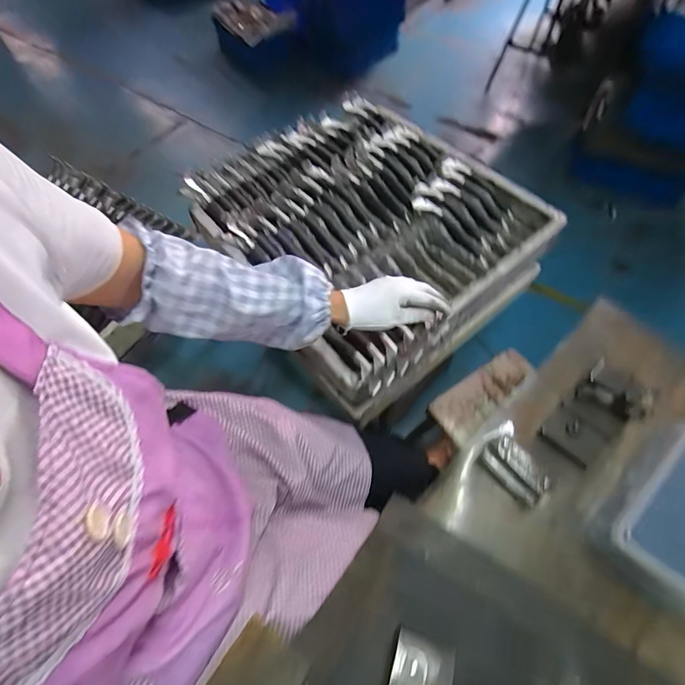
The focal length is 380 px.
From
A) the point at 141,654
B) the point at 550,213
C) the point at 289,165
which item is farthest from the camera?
the point at 289,165

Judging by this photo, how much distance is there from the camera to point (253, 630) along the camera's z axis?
0.398m

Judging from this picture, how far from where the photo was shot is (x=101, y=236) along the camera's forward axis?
1.120ft

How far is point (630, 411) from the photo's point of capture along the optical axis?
417 millimetres

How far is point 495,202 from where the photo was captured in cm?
78.6

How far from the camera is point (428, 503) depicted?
44.4cm

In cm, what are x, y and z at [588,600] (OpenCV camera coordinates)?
(24.2, 25.4, 37.4)

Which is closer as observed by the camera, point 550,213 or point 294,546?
point 294,546

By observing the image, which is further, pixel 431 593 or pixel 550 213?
pixel 550 213

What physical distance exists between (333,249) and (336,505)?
47.0 centimetres

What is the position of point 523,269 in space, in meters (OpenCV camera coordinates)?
(0.398, -0.161, 0.836)

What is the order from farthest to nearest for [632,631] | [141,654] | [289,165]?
[289,165] > [632,631] > [141,654]

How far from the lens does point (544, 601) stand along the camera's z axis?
1.254 ft

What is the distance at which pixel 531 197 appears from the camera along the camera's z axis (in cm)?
77.4

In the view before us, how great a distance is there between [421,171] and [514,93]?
2112mm

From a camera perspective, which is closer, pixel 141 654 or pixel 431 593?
pixel 141 654

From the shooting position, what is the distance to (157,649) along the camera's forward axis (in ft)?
1.119

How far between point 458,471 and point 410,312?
202mm

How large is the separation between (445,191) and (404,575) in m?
0.691

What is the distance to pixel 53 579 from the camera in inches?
7.26

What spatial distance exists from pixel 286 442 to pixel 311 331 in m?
0.179

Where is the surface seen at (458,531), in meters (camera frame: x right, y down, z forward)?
(0.130, 0.212, 0.426)

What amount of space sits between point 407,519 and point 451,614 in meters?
0.096
